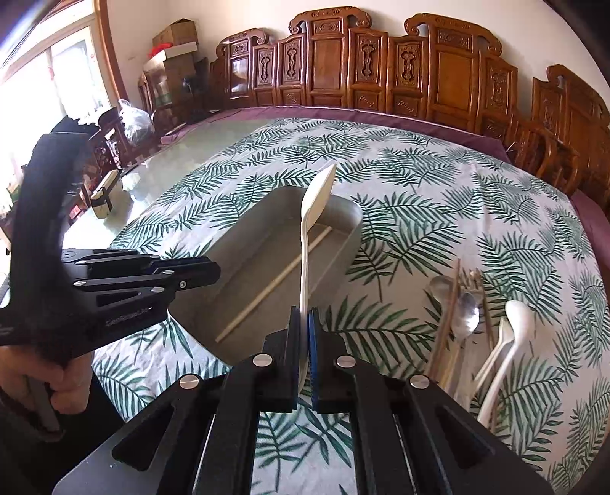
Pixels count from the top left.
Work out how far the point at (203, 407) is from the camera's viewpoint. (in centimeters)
I'd say 6 centimeters.

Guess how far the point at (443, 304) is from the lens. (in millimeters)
I'd estimate 214 millimeters.

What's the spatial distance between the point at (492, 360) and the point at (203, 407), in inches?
About 9 inches apart.

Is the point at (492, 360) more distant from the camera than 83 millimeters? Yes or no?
yes

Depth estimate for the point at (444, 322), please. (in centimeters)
The depth is 19 centimeters.

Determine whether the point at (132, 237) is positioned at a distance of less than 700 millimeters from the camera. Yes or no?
yes

